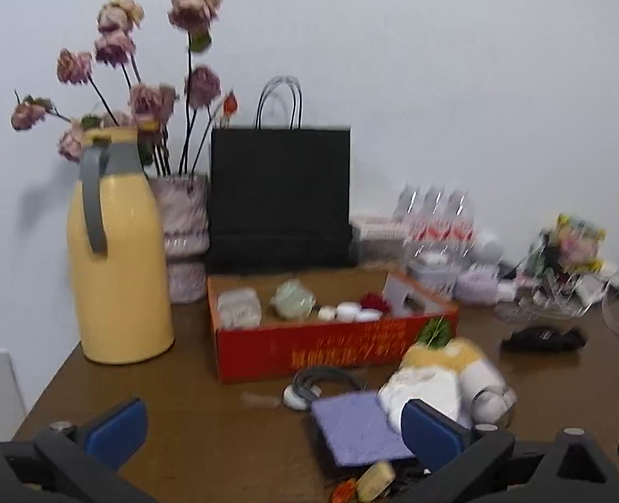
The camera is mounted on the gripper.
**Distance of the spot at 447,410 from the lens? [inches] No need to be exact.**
13

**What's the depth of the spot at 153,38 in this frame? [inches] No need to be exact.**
28

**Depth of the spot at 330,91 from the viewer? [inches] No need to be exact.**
31

